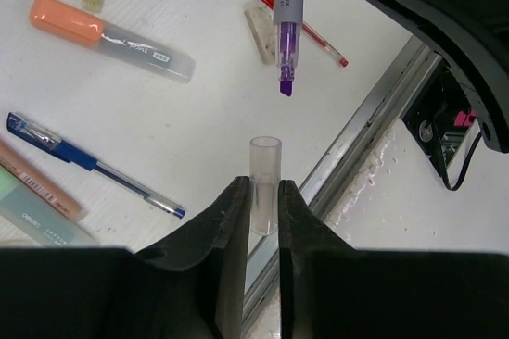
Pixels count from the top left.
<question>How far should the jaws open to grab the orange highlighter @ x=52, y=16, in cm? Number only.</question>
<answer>2.2</answer>
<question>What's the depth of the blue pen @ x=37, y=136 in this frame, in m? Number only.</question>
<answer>0.254</answer>
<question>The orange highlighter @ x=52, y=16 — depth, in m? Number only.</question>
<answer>0.247</answer>
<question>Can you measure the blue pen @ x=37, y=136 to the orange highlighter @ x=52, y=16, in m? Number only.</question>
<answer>0.085</answer>
